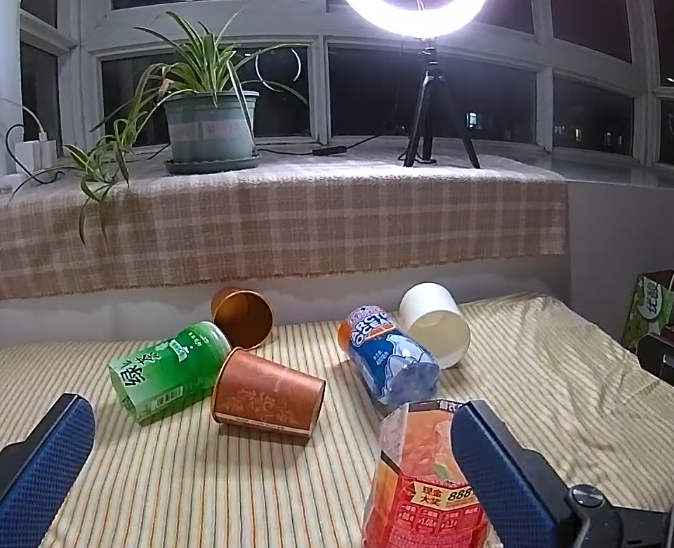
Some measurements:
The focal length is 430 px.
What's the camera depth reading for the brown paper cup at (267, 404)? 33.4 centimeters.
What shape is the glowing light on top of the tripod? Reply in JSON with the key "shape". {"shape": "ring"}
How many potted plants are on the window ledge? Just one
Does the blue bottle cup at (390, 365) appear deeper in the image than the copper cup at (243, 316)? Return a boolean. False
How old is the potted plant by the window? I can't tell the plant's age from the photo.
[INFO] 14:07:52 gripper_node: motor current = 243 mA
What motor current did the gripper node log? The gripper node logged a motor current of 243 mA.
